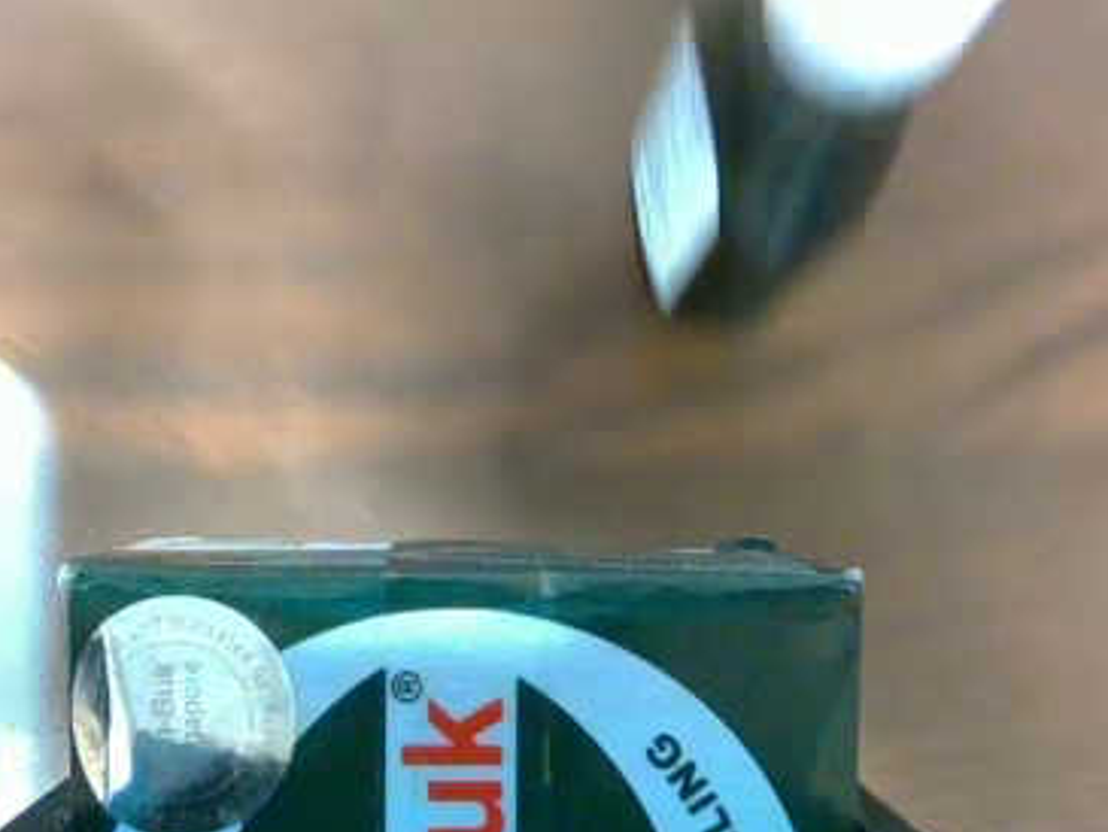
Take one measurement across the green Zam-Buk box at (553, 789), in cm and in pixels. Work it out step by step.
True size ≈ 6.0 cm
Edges: (77, 789), (857, 789)
Size in the image = 857 - 77 = 780 px
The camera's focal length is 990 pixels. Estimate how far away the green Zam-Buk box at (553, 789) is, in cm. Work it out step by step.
Depth = focal length * true size / size in the image = 990 * 6.0 / 780 = 7.6 cm
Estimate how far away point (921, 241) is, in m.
0.240
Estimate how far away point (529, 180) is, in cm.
24.1
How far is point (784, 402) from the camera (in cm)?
23.3
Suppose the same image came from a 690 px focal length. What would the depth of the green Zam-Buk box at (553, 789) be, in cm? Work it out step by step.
Depth = focal length * true size / size in the image = 690 * 6.0 / 780 = 5.3 cm
